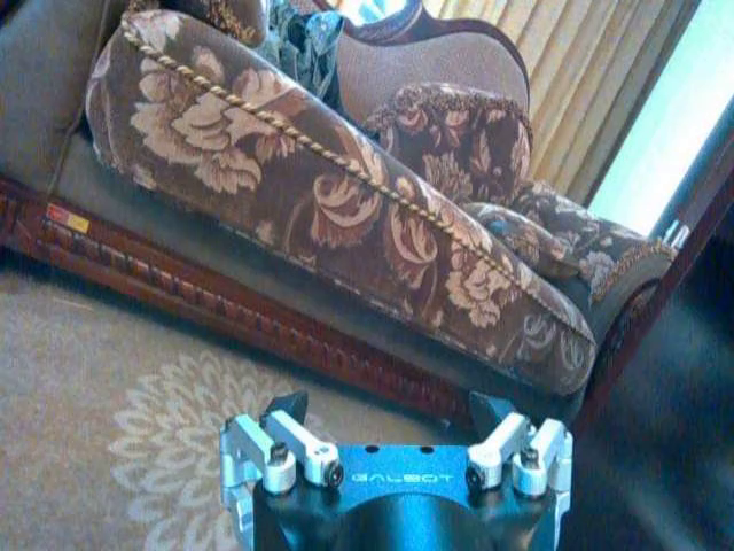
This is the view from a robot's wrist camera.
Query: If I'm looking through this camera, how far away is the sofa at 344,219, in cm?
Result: It's roughly 70.0 cm from the lens.
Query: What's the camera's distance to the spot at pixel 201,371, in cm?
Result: Estimated at 75.8 cm.
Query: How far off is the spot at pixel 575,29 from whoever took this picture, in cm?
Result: It's roughly 252.5 cm from the lens.
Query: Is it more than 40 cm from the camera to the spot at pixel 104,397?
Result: yes
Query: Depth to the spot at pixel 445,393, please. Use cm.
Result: About 104.4 cm from the camera.
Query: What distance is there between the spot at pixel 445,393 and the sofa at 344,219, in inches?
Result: Best guess: 21.1 in.
